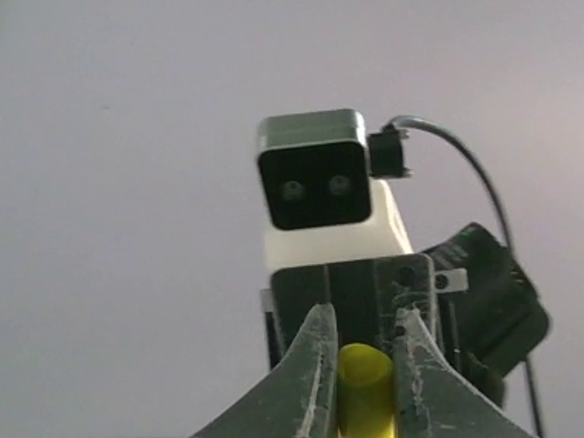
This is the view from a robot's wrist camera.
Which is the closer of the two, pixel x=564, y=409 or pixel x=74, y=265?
Pixel x=564, y=409 is in front.

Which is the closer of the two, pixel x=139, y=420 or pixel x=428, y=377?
Pixel x=428, y=377 is in front.

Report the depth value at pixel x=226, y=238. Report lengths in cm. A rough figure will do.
76cm, roughly.

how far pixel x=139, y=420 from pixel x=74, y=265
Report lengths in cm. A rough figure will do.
Somewhere around 19cm.

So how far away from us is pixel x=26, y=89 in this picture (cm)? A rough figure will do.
The depth is 80cm.

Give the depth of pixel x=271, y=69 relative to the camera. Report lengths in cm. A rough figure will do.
74cm, roughly.

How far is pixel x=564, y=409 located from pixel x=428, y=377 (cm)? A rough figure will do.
approx 67cm

